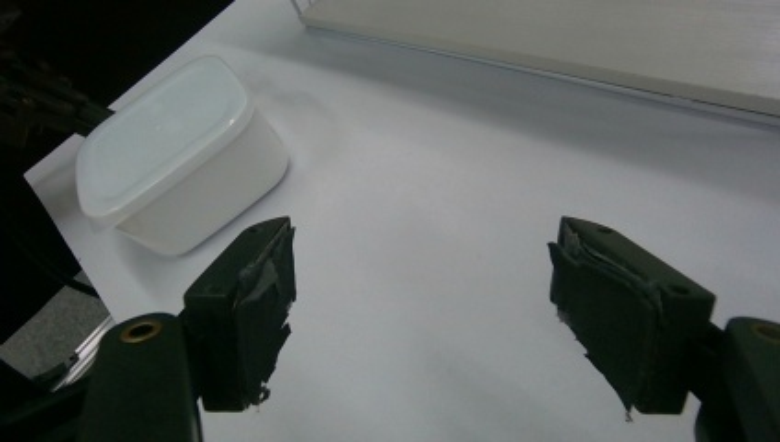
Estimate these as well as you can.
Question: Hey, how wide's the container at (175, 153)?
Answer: 11 cm

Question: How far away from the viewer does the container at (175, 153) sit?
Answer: 23 cm

